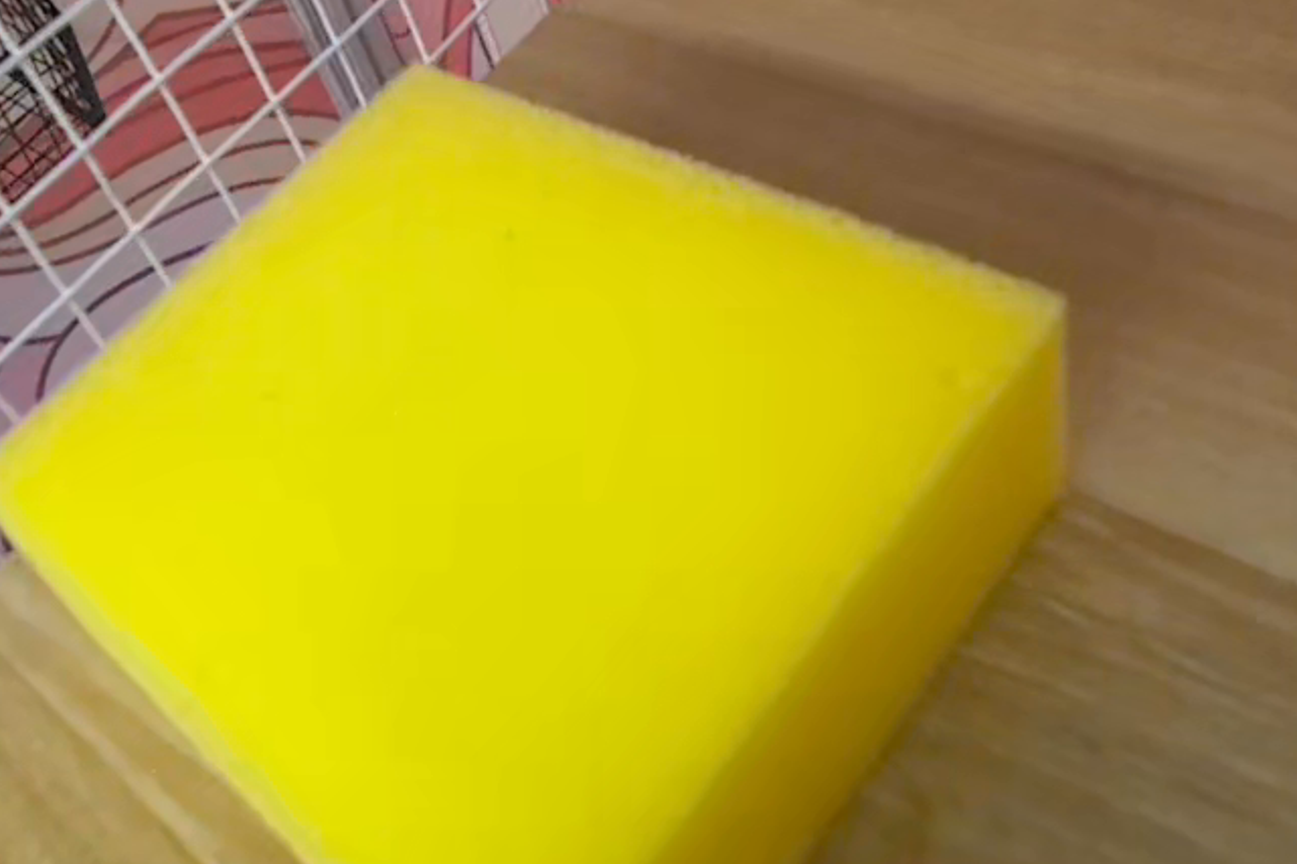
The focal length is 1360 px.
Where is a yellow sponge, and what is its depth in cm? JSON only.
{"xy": [537, 498], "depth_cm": 11.8}
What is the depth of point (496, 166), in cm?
14.7
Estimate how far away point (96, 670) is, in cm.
15.5
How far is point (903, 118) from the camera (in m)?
0.175
